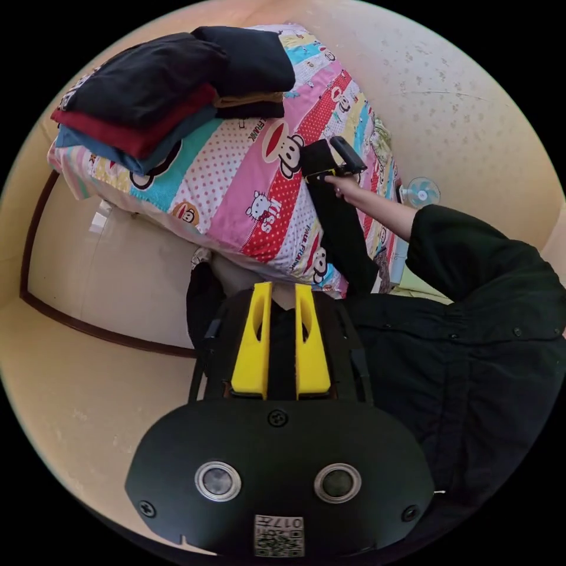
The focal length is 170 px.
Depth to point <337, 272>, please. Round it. The z-distance from the camera to point <337, 272> is 30 inches.
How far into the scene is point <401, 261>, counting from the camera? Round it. The camera's distance to point <401, 261> comes out to 83 inches.
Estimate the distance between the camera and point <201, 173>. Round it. In this image, the depth of point <201, 173> is roughly 12 inches.
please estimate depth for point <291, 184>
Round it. The image puts point <291, 184> at a depth of 19 inches.
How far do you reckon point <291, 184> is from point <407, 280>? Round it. As the crow flies, point <291, 184> to point <407, 280> is 91 inches.
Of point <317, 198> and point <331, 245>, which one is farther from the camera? Out of point <331, 245> and point <317, 198>, the one further from the camera is point <331, 245>.
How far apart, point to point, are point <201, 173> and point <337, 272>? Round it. Point <201, 173> and point <337, 272> are 26 inches apart.
